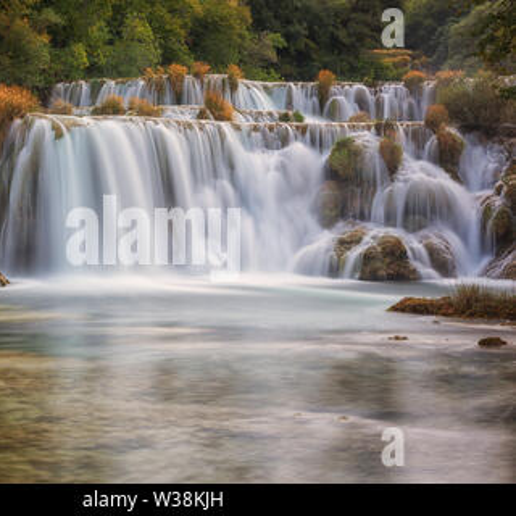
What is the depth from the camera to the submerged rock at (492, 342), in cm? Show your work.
Opposite edges: (477, 342), (507, 342)
Actual size parallel to the image plane: about 39.4 cm
Size in the image = 507 - 477 = 30 px
Focal length: about 950 px
Distance = focal length * actual size / size in the image = 950 * 39.4 / 30 = 1247.7 cm
